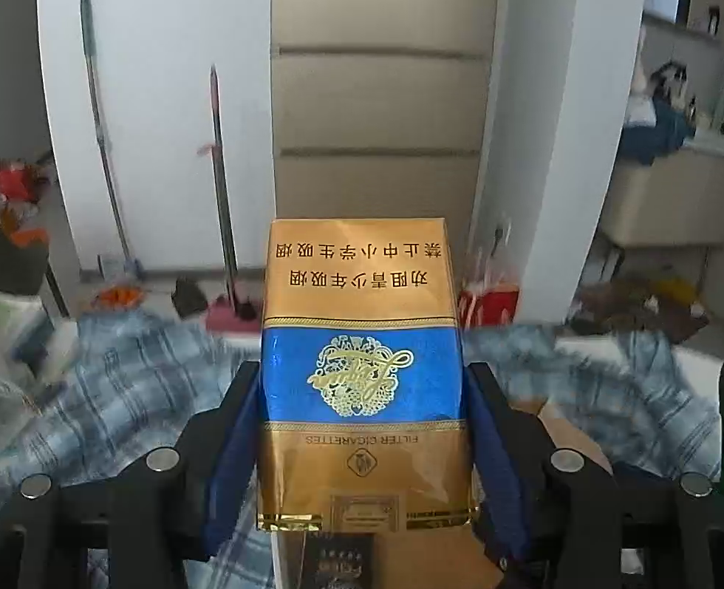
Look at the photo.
(1) How much distance separates the camera from the point at (x=389, y=507)? Tell me briefly.
Solution: It's about 0.102 meters away.
(2) I want the one farther from the camera, the point at (x=84, y=157) or the black cigarette pack located at (x=337, y=573). Tell me briefly.
Solution: That's the point at (x=84, y=157).
(3) distance from camera to the point at (x=306, y=80)? Tell me briefly.
Solution: Roughly 0.947 meters from the viewpoint.
(4) Is the gap between the camera and the point at (x=461, y=469) smaller than 0.052 meters? Answer yes or no.
Solution: No.
